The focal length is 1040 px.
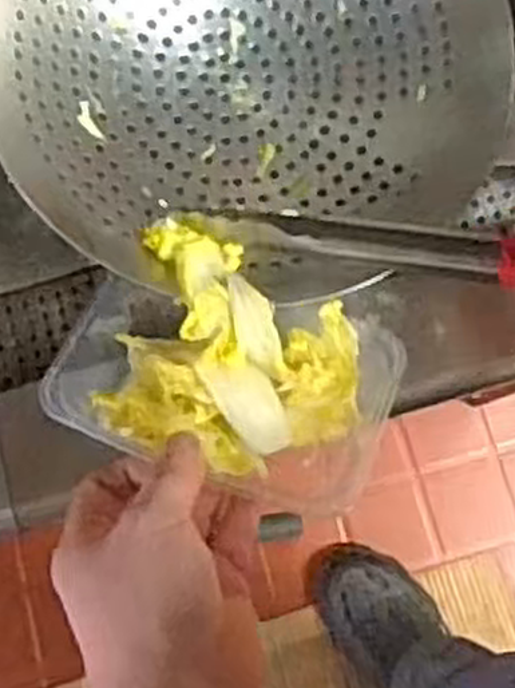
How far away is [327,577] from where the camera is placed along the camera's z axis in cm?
128.2

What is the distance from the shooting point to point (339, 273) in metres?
0.558

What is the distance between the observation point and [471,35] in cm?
57.9

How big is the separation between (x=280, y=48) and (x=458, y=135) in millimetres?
123

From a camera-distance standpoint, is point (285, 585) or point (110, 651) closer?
point (110, 651)

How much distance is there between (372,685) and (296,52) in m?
0.875

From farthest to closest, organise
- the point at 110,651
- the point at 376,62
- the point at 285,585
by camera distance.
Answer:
the point at 285,585 > the point at 376,62 > the point at 110,651

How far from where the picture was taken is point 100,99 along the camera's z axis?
22.97 inches

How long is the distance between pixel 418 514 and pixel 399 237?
32.07 inches

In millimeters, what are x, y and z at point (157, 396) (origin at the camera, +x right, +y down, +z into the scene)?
(-50, 25, 521)

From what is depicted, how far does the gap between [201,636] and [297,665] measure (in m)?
0.908

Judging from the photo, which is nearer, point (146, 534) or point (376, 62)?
point (146, 534)

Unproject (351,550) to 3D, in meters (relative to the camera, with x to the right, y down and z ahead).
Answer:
(0.106, 0.232, 1.272)

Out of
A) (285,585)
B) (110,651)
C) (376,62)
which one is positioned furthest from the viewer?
(285,585)

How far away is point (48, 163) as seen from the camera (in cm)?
54.3

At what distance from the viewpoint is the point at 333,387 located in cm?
52.9

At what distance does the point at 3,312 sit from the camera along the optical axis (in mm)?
608

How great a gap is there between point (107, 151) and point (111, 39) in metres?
0.072

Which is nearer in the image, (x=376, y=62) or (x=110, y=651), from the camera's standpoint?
(x=110, y=651)

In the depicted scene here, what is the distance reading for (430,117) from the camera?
59.1 cm

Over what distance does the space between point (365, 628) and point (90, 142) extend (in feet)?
2.719

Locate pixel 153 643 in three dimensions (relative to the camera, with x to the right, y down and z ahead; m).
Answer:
(-0.040, 0.109, 0.412)

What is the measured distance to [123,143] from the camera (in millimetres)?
585
